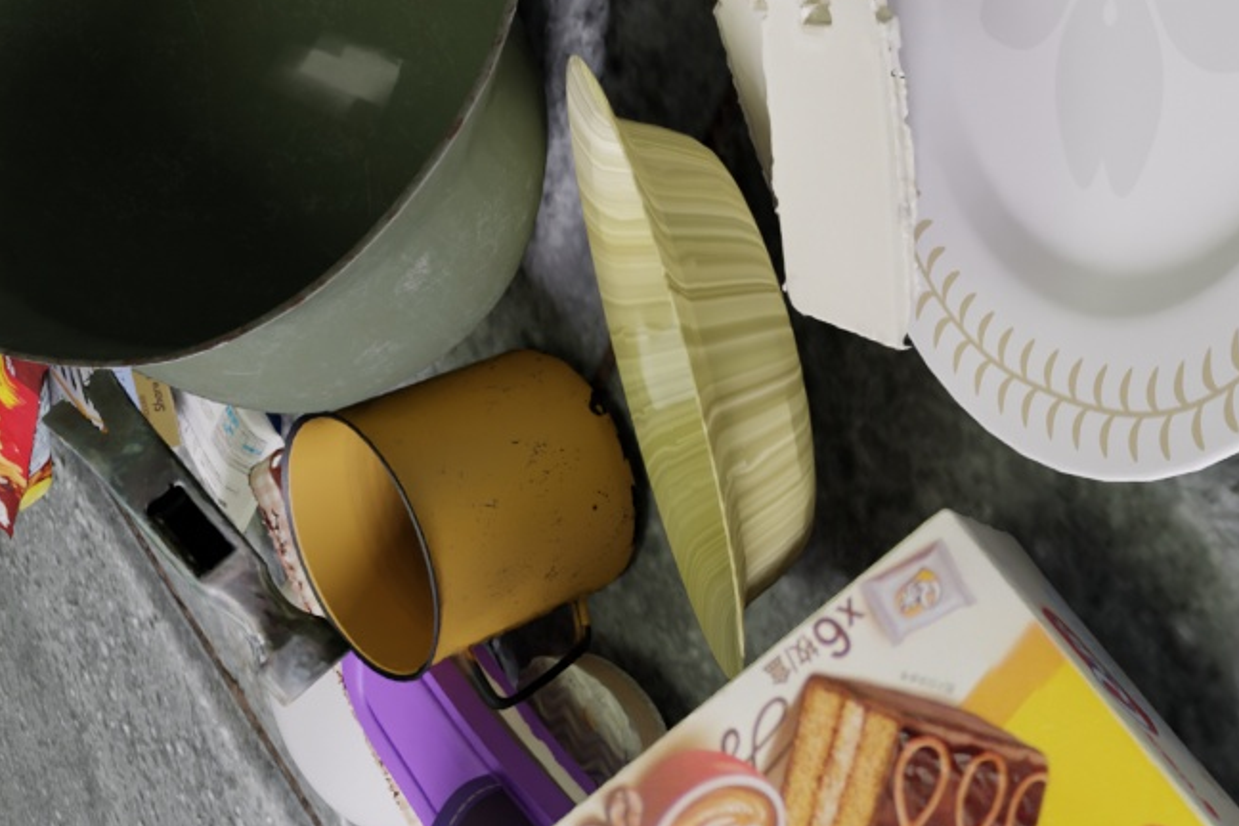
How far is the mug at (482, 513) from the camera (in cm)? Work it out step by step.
Edges: (300, 568), (630, 461)
Actual size ≈ 12.5 cm
Size in pixels = √((630 − 300)² + (568 − 461)²) = 347 px
Focal length ≈ 1750 px
Depth = focal length × actual size ÷ size in pixels = 1750 × 12.5 ÷ 347 = 63.0 cm
